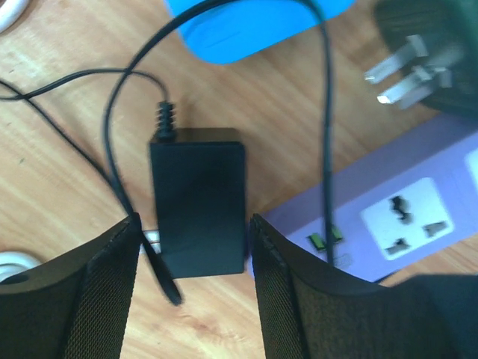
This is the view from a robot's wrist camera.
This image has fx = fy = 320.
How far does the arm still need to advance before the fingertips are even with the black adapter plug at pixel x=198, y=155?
1.7 cm
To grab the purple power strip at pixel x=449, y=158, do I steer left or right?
right
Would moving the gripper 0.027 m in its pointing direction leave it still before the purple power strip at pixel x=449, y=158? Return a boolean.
false
